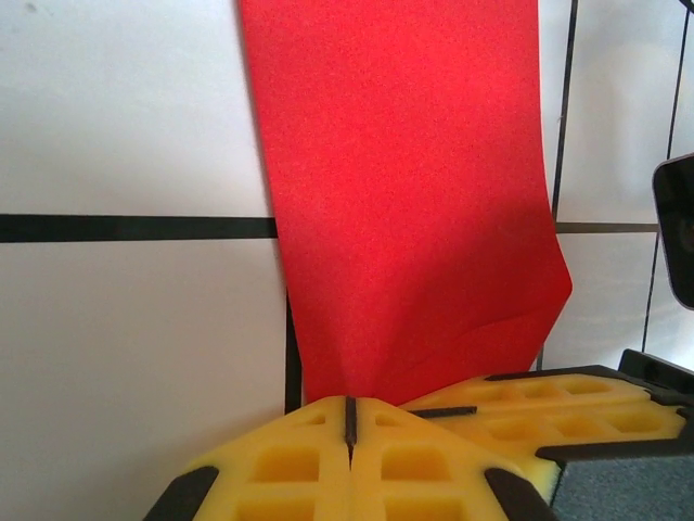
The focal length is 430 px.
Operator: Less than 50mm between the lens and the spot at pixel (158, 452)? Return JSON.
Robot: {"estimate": false}
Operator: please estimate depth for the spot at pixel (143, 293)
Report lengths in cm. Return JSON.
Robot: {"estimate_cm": 7.0}
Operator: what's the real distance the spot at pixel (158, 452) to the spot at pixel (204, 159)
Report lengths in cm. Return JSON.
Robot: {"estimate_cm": 5.1}
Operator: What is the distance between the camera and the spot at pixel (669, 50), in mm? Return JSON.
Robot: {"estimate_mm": 185}
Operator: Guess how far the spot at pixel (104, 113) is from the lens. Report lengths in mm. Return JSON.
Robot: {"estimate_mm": 63}
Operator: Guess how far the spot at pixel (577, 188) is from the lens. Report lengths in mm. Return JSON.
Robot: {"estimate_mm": 152}
